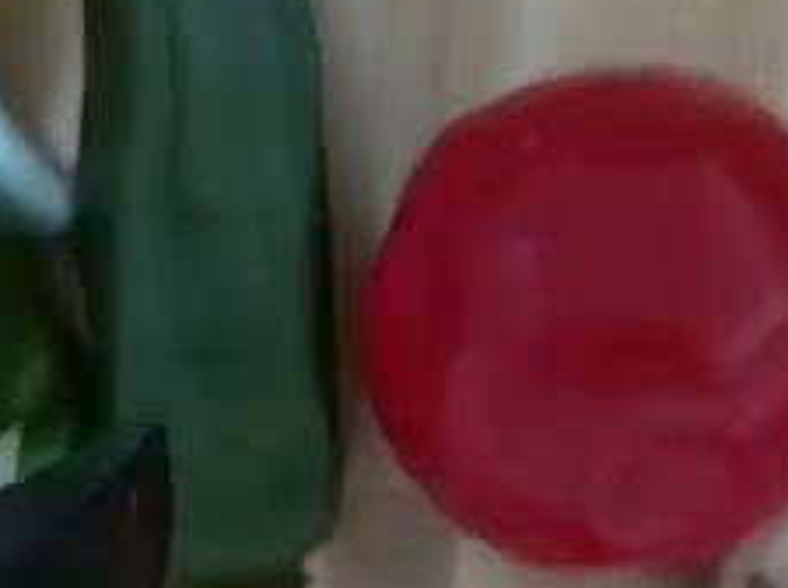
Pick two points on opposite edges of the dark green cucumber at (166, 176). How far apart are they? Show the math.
Physical size ≈ 3.3 cm
Endpoints: (74, 181), (326, 169)
Size in pixels = √((326 - 74)² + (181 - 169)²) = 252 px
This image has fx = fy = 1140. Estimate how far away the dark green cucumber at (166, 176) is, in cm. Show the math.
Depth = focal length · physical size / size in pixels = 1140 · 3.3 / 252 = 14.9 cm
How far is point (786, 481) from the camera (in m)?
0.136
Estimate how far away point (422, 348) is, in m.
0.135
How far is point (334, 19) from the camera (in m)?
0.178
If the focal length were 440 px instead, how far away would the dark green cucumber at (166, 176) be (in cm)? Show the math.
Depth = focal length · physical size / size in pixels = 440 · 3.3 / 252 = 5.8 cm
